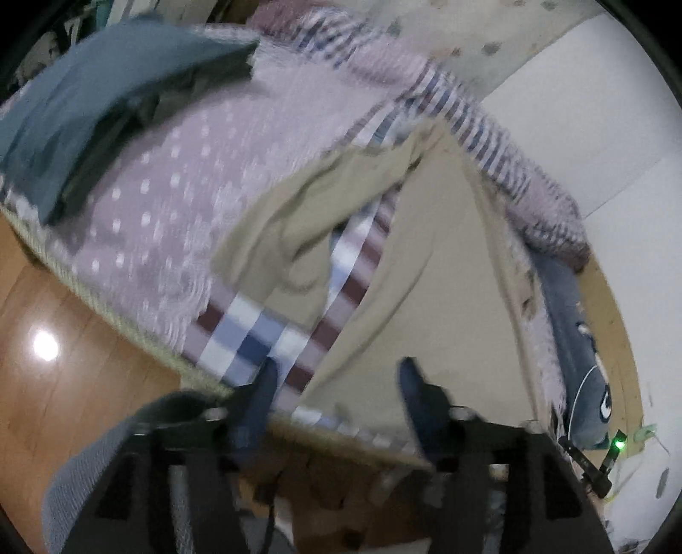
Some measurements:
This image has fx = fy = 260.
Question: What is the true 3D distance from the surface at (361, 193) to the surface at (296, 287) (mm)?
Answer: Close to 137 mm.

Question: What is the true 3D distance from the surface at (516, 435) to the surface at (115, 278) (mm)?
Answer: Close to 259 mm.

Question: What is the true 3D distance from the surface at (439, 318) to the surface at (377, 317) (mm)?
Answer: Close to 96 mm.

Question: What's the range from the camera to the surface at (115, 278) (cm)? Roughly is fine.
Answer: I'd estimate 15 cm.

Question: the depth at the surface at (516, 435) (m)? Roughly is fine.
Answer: It's roughly 0.06 m from the lens.

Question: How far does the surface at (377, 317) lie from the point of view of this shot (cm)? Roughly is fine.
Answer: The camera is 24 cm from the surface at (377, 317).

